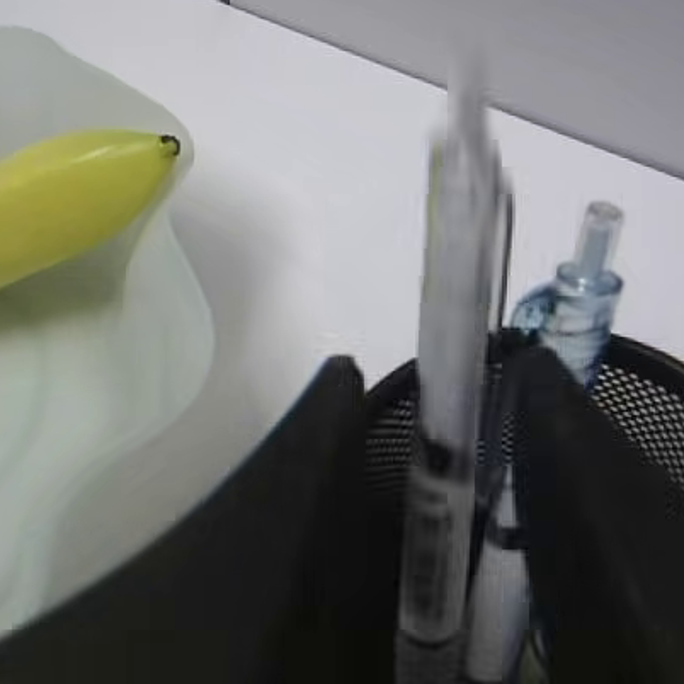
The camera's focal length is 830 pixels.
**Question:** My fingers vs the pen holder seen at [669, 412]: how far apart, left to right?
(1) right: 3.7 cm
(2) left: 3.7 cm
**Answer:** 1

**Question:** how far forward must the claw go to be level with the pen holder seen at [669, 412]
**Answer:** 1.1 cm

